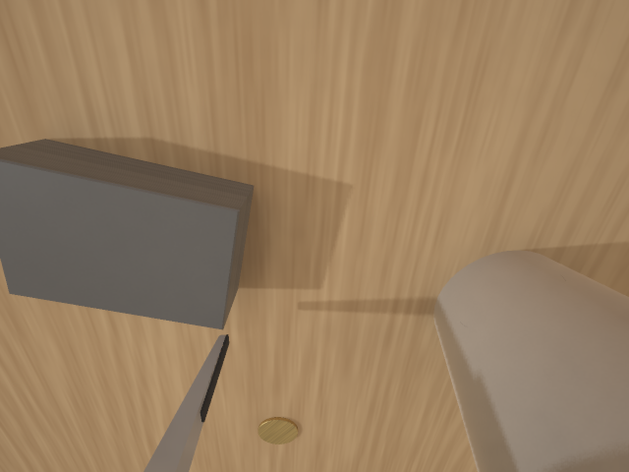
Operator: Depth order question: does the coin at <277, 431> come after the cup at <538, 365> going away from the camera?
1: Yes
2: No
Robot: 1
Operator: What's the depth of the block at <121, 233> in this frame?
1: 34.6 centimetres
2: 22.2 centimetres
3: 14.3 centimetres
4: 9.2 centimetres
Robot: 4
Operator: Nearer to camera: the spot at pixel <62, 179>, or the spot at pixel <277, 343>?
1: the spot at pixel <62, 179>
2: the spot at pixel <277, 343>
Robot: 1
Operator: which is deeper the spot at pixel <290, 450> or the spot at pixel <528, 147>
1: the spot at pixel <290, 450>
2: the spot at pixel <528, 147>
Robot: 1
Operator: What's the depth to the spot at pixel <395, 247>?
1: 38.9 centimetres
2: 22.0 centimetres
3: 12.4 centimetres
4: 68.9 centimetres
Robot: 3
